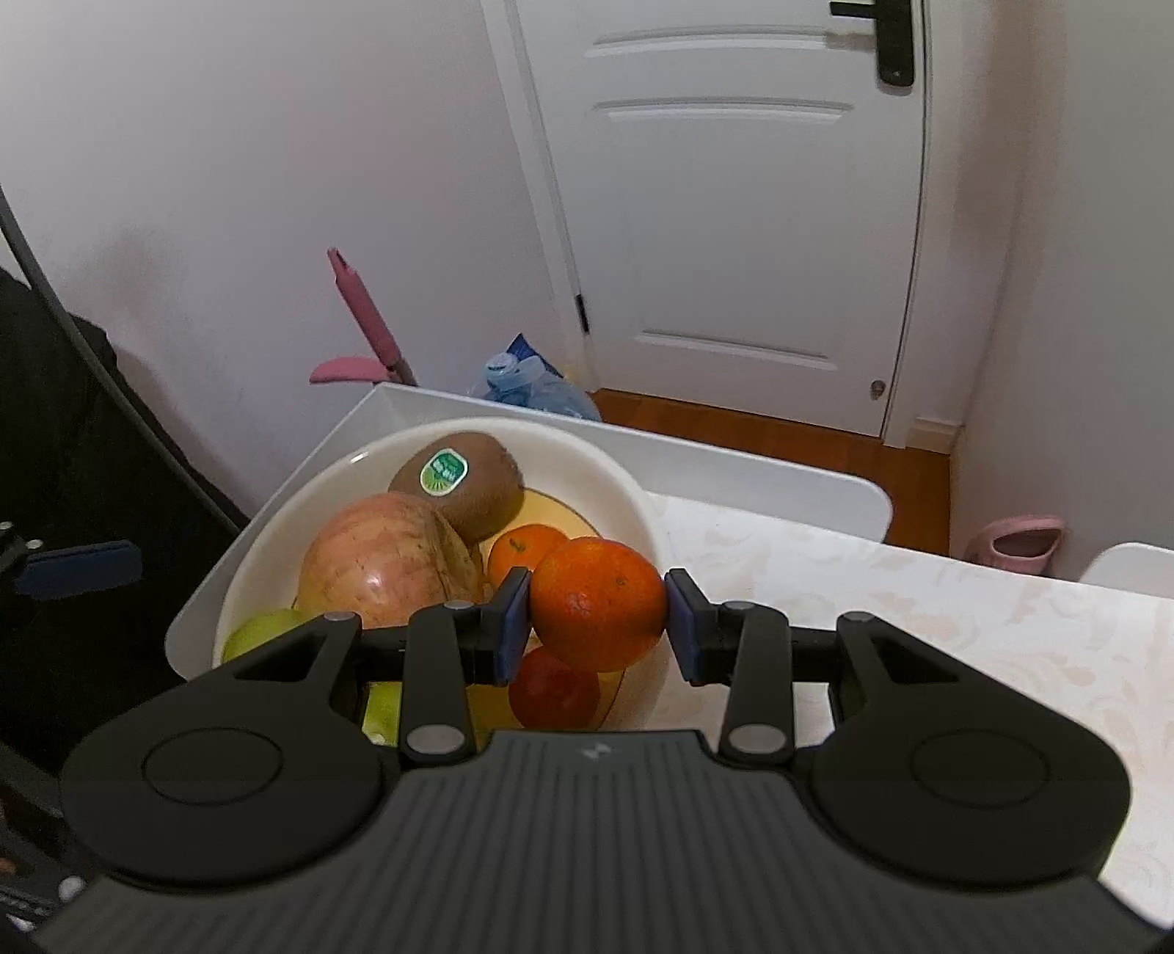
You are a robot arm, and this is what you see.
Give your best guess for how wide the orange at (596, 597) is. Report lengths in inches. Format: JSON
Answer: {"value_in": 1.3}
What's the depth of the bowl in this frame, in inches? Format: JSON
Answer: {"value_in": 9.8}
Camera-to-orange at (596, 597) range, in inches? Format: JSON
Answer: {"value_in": 4.6}
